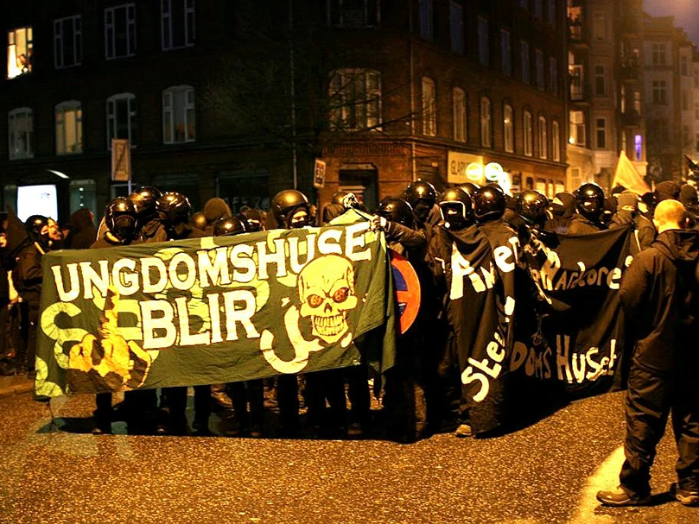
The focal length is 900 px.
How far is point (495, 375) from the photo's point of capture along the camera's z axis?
7.58 m

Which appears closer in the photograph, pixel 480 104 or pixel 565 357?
pixel 565 357

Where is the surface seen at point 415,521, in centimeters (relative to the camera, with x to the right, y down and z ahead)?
(40, 159, 548)

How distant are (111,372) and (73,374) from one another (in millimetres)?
361

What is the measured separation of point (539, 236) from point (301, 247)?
2.55 metres

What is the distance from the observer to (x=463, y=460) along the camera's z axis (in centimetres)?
688

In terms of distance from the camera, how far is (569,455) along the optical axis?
690cm

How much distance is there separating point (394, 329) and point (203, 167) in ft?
85.7

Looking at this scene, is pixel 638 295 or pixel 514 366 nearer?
pixel 638 295

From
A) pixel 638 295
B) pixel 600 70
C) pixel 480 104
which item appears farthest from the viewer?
pixel 600 70

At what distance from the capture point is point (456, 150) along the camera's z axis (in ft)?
114

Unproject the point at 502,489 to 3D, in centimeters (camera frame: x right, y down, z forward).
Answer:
(103, 154, 607)

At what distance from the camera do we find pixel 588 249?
29.4ft

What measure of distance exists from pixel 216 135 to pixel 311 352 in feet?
83.5

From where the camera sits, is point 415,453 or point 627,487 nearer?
point 627,487

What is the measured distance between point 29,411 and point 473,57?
1205 inches

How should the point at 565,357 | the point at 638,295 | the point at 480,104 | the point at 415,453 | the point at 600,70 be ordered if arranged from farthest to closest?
the point at 600,70 > the point at 480,104 > the point at 565,357 > the point at 415,453 > the point at 638,295

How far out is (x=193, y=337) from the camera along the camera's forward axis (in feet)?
26.0

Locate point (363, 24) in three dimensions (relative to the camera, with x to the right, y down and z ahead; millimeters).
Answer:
(473, -8126, 30732)

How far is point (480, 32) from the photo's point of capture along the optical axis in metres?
38.6

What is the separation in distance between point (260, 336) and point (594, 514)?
130 inches

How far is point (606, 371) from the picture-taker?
907 centimetres

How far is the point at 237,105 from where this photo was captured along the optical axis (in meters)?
26.7
